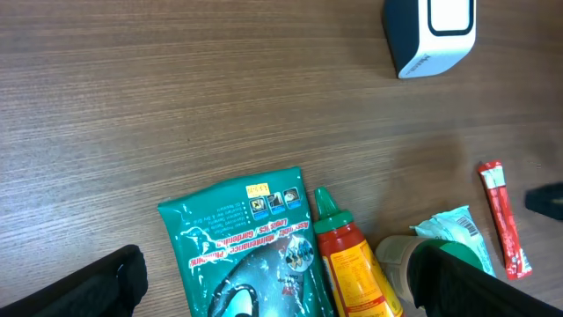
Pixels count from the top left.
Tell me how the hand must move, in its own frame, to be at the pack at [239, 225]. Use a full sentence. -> In the end effector's own frame, reaching the pack at [239, 225] takes a move of 0.039m to the left, 0.098m down and 0.138m forward.
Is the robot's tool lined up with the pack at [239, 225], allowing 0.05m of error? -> nope
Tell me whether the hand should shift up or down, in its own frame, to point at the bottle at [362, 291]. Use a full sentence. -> In the gripper's frame, the vertical direction toward the bottle at [362, 291] is down.
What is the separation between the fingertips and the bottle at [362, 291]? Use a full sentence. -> The separation between the fingertips and the bottle at [362, 291] measures 0.194m.
